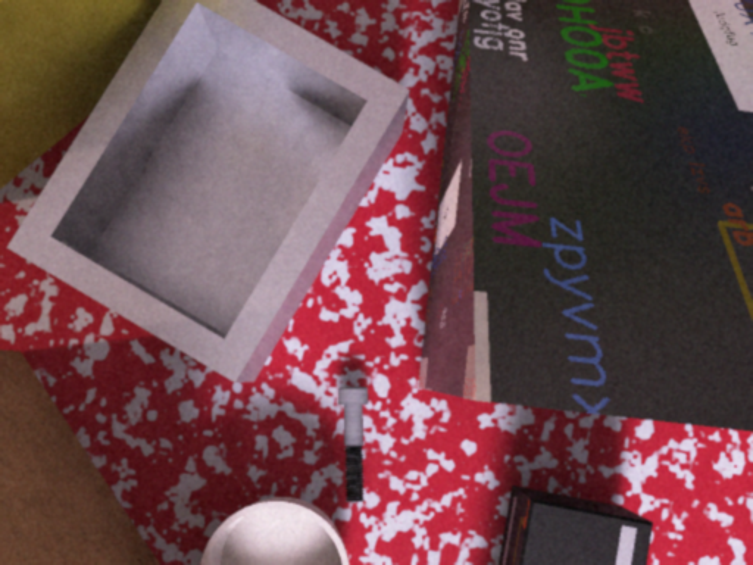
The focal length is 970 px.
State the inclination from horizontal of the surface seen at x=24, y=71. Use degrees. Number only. 90
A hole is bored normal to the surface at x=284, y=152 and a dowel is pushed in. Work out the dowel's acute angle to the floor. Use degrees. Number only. 90
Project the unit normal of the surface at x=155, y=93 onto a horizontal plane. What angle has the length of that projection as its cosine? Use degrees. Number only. 0
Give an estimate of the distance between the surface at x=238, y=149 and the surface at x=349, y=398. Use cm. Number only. 7.1
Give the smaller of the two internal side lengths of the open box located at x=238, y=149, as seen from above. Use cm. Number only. 4.5
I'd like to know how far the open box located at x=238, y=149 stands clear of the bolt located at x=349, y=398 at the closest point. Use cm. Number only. 2.0
